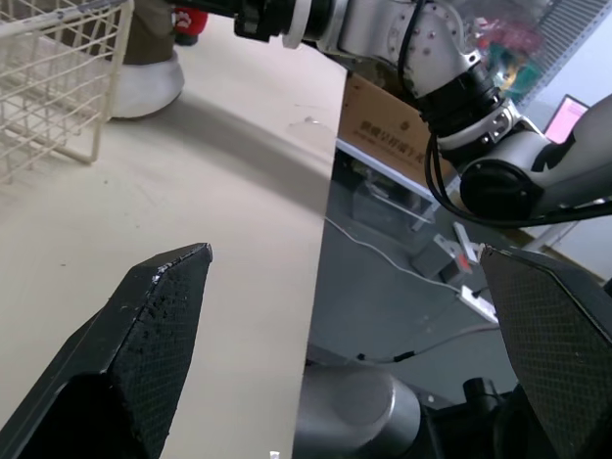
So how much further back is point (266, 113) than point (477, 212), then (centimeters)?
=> Point (266, 113) is farther by 7.1cm.
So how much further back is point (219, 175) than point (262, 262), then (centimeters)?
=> Point (219, 175) is farther by 4.1cm.
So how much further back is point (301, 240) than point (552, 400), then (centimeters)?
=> Point (301, 240) is farther by 21.5cm.
